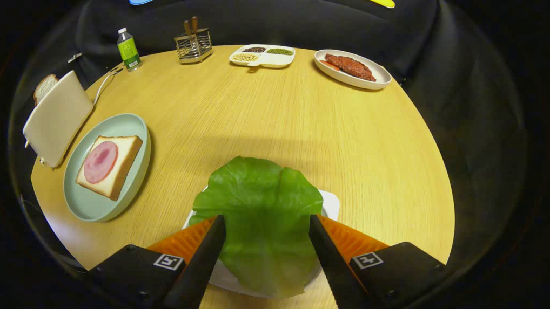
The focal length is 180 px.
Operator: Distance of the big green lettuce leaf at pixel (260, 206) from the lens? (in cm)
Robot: 15.3 centimeters
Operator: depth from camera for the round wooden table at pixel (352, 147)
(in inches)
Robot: 9.3 inches
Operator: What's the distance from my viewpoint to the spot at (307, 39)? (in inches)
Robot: 19.2 inches
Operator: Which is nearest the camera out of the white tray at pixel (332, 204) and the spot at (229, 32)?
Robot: the white tray at pixel (332, 204)
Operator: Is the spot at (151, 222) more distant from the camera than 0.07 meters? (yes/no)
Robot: yes
